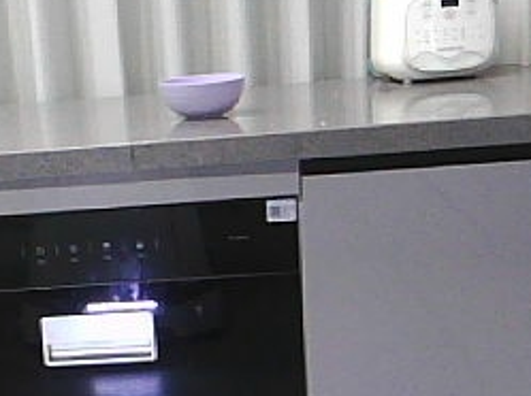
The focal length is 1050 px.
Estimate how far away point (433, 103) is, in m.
1.55
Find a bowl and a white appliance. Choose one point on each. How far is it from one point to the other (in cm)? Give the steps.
Bowl: pixel (203, 96), depth: about 155.3 cm
White appliance: pixel (431, 28), depth: about 175.8 cm
Offset across the image: about 41.4 cm
Depth offset = 175.8 - 155.3 = 20.5 cm
Total distance = sqrt(offset across the image^2 + depth offset^2) = sqrt(41.4^2 + 20.5^2) = 46.2 cm
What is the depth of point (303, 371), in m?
1.51
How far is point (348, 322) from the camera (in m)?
1.49
